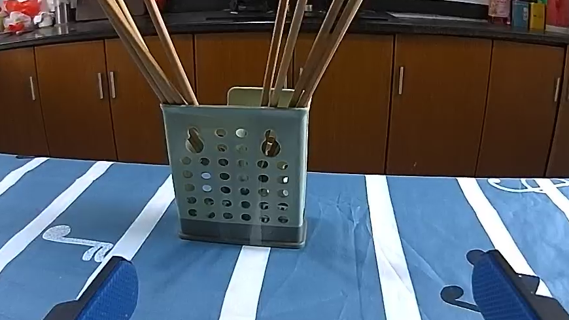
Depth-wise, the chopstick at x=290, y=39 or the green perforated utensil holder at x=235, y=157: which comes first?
Looks like the chopstick.
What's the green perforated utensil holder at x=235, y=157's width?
It measures about 12.7cm.
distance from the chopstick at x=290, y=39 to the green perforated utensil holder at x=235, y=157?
Close to 12.2cm.
